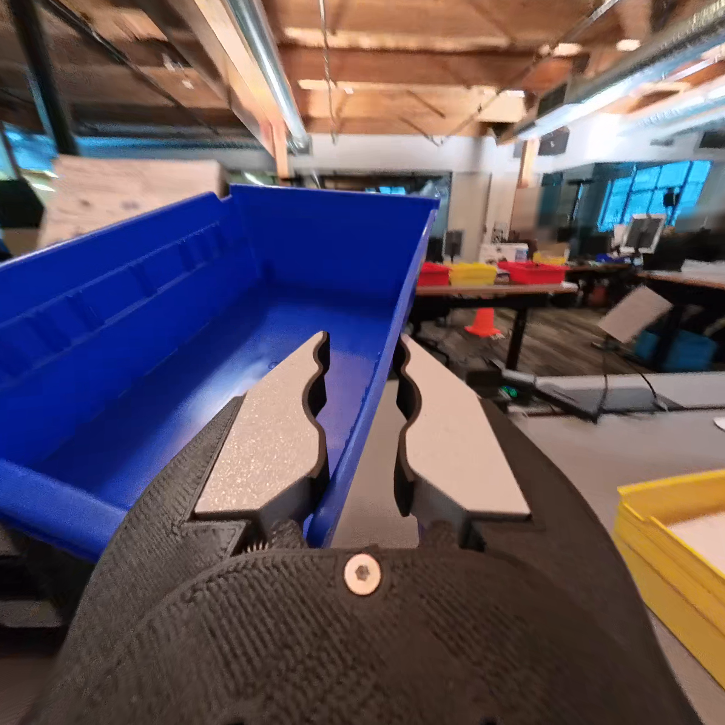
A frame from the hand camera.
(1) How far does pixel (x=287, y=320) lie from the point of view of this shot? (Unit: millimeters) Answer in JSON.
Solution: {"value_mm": 299}
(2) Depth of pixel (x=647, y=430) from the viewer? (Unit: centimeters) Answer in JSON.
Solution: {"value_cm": 58.6}
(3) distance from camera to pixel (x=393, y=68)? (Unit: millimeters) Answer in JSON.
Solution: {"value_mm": 4340}
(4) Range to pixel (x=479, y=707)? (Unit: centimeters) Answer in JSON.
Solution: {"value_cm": 3.8}
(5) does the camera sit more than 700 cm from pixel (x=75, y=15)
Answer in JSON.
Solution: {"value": false}
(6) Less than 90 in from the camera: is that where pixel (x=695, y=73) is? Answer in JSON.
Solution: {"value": false}
